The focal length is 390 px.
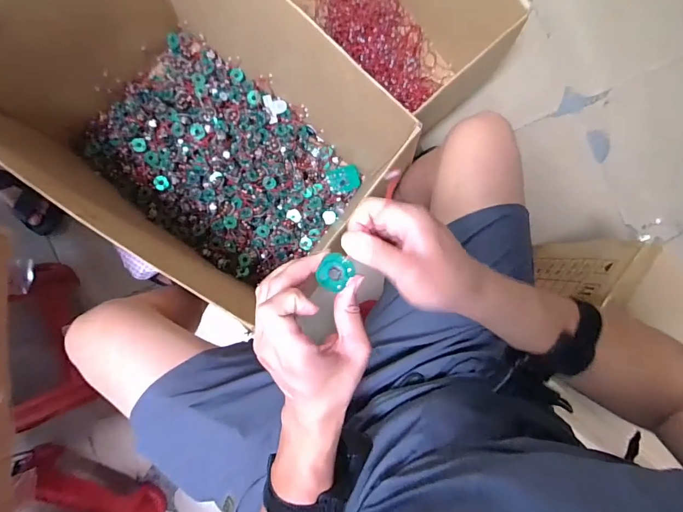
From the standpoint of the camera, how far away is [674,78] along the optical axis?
49.23 inches

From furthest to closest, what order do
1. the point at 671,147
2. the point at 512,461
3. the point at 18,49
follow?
the point at 671,147 → the point at 18,49 → the point at 512,461

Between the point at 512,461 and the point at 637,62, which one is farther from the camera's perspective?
the point at 637,62

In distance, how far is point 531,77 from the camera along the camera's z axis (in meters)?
1.232

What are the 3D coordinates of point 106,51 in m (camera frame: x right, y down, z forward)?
(-0.524, -0.456, 0.867)

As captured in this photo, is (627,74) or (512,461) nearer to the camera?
(512,461)

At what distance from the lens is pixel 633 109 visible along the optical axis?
124.3 centimetres

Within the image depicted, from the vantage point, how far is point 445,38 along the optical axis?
1.085m

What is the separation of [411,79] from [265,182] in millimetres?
497

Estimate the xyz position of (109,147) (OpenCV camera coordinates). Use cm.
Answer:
(-58.2, -27.3, 97.8)

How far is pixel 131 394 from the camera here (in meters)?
0.541

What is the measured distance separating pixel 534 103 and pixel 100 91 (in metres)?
1.239

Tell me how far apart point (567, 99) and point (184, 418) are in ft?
4.480

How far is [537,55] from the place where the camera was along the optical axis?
1208mm

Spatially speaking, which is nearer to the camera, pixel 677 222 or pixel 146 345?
pixel 146 345

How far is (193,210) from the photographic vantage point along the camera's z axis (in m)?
0.954

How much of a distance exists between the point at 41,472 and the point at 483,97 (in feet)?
5.228

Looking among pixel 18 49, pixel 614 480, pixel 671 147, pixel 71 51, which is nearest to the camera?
pixel 614 480

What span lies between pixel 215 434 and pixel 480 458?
30.8 cm

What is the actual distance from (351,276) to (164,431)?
0.326 m

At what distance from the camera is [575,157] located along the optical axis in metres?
1.231

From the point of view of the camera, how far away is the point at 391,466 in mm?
381

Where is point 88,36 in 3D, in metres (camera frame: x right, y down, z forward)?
(-0.520, -0.452, 0.802)
